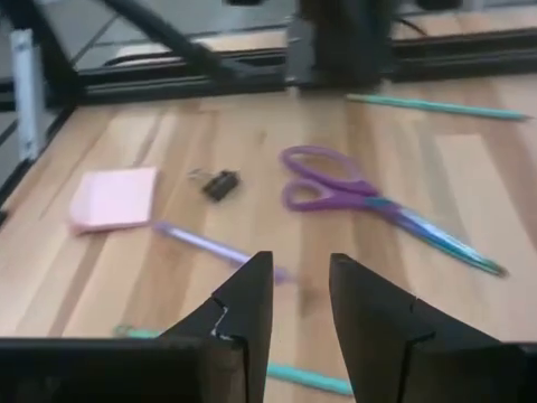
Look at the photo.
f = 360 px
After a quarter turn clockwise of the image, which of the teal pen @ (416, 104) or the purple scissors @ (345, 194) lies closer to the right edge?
the teal pen
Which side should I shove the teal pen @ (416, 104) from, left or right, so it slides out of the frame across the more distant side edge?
right
